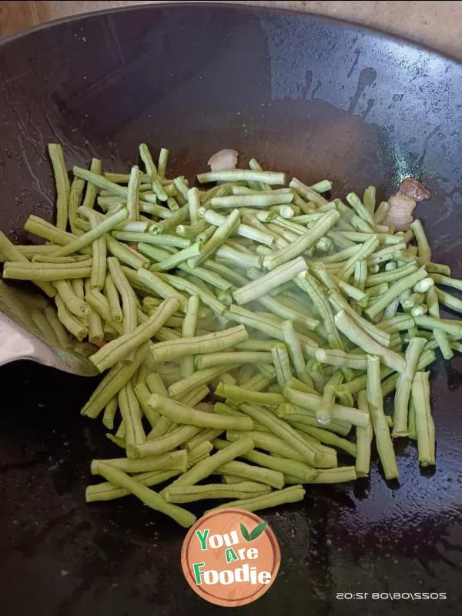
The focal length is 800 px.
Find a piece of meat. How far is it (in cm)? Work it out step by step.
Position in the image: (405, 203)
Edges: (395, 228), (418, 181)
Size in the image = √((418 - 395)² + (228 - 181)²) = 52 px
True size ≈ 3.0 cm
Depth = focal length × true size / size in the image = 800 × 3.0 / 52 = 46.2 cm
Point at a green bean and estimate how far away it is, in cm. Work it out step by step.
Position in the image: (379, 418)
Edges: (369, 356), (390, 478)
Size in the image = √((390 - 369)² + (478 - 356)²) = 124 px
True size ≈ 5.8 cm
Depth = focal length × true size / size in the image = 800 × 5.8 / 124 = 37.4 cm
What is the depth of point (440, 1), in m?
0.454
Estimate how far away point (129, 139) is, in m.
0.473
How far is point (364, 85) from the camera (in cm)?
46.4
